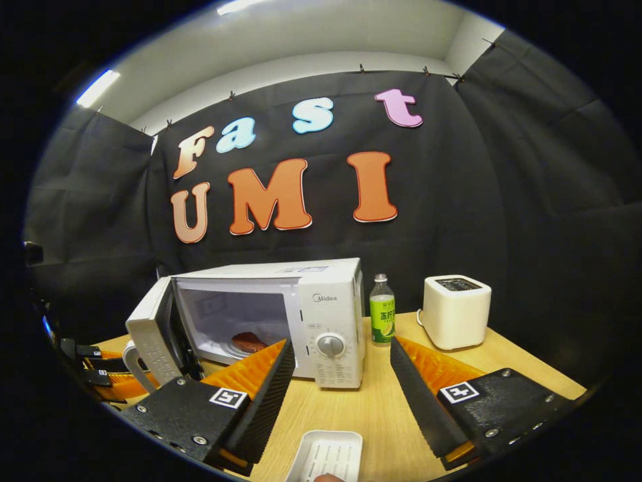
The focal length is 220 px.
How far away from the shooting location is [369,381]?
0.33m

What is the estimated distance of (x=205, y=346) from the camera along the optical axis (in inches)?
17.13

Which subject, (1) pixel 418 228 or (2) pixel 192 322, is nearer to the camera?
(2) pixel 192 322

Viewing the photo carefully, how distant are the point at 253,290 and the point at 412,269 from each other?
1.870ft

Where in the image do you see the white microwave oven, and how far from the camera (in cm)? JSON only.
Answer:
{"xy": [322, 314], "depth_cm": 29.3}

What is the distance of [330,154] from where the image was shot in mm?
766

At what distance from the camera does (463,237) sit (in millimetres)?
659

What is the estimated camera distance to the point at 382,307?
1.553 feet

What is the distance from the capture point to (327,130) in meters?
0.77

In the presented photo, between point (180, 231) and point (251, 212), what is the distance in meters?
0.44

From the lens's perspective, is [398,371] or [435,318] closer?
[398,371]

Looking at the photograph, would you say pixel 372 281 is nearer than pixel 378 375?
No

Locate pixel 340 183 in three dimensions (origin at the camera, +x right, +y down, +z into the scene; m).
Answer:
(0.071, -0.244, 0.757)

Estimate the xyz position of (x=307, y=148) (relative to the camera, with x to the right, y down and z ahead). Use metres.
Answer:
(-0.059, -0.425, 0.784)

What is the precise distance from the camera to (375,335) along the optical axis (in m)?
0.49

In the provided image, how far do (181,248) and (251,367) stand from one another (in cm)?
104.4

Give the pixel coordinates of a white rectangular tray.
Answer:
(328,455)

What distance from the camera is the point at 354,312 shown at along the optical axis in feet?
0.94

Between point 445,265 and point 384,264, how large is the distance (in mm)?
234
